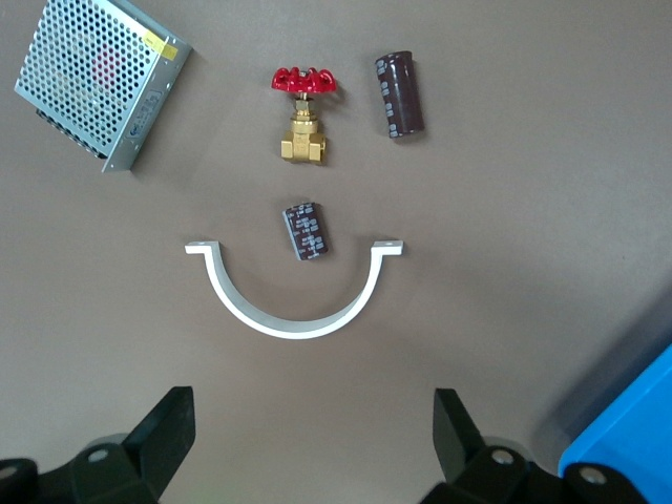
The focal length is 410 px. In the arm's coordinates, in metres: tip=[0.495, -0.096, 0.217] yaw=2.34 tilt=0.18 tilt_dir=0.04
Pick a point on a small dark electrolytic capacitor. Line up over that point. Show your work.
Small dark electrolytic capacitor: at (395, 68)
Going straight down, the gripper lands at: (357, 269)
Error right in the image: about 0.034 m
Error up in the image: about 0.167 m
Image right, in the arm's axes = (cos(yaw), sin(yaw)) = (cos(2.34), sin(2.34)) = (-0.696, 0.718)
Image up, in the arm's axes = (-sin(yaw), cos(yaw)) = (-0.718, -0.696)
Move = error right * image right + error up * image up = 0.034 * (-0.696, 0.718) + 0.167 * (-0.718, -0.696) = (-0.144, -0.092) m
Target = tip + move = (0.495, -0.096) + (-0.144, -0.092) = (0.351, -0.188) m
Length of the move = sqrt((-0.144)^2 + (-0.092)^2) = 0.171 m
Lined up before the move (within 0.02 m)? 0.171 >= 0.02, so no
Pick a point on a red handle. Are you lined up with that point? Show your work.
Red handle: at (290, 81)
Going straight down, the gripper lands at: (357, 269)
Error right in the image: about -0.044 m
Error up in the image: about 0.158 m
Image right, in the arm's axes = (cos(yaw), sin(yaw)) = (cos(2.34), sin(2.34)) = (-0.696, 0.718)
Image up, in the arm's axes = (-sin(yaw), cos(yaw)) = (-0.718, -0.696)
Move = error right * image right + error up * image up = -0.044 * (-0.696, 0.718) + 0.158 * (-0.718, -0.696) = (-0.083, -0.142) m
Target = tip + move = (0.495, -0.096) + (-0.083, -0.142) = (0.412, -0.238) m
Length of the move = sqrt((-0.083)^2 + (-0.142)^2) = 0.164 m
Lined up (within 0.02 m)? 0.164 >= 0.02, so no
